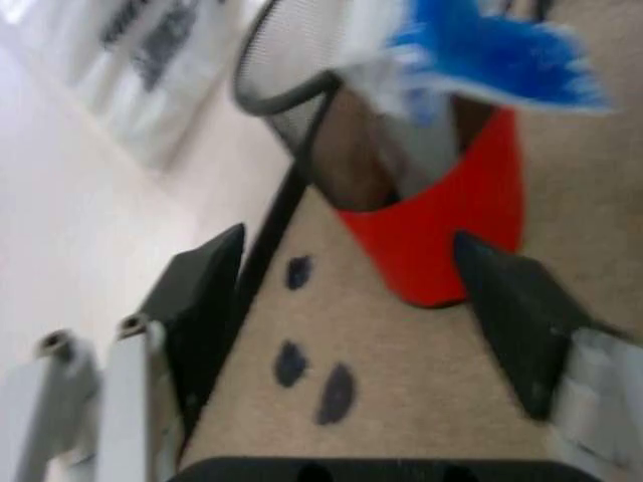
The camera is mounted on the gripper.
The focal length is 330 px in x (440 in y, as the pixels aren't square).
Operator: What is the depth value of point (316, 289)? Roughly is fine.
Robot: 49 centimeters.
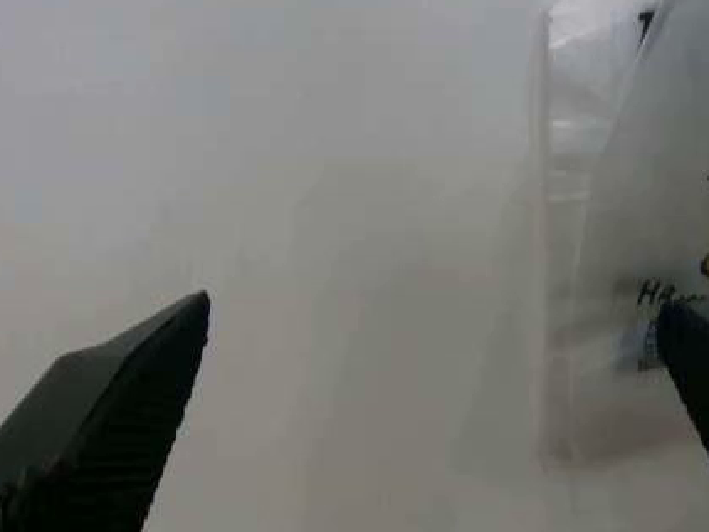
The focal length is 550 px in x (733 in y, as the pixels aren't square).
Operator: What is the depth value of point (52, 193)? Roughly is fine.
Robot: 43 centimeters.
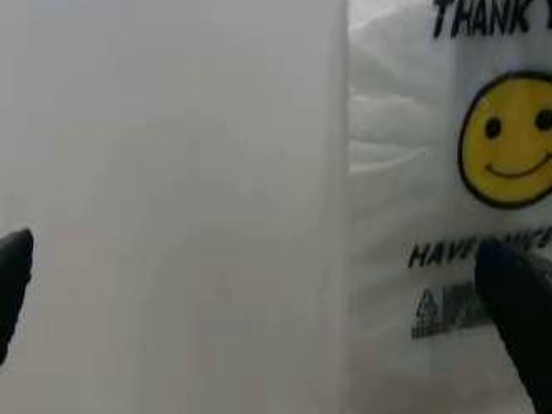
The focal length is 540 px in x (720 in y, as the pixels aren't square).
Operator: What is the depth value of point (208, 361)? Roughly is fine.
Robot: 48 centimeters.
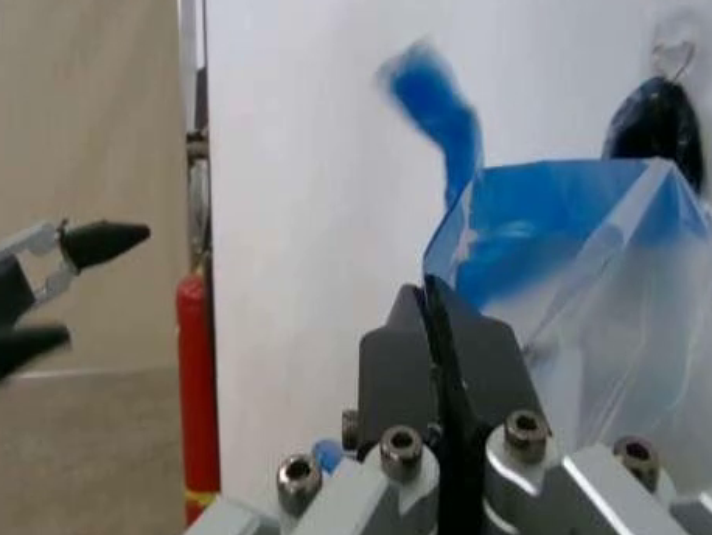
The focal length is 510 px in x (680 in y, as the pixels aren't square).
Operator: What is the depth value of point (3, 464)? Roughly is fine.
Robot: 132 centimeters.
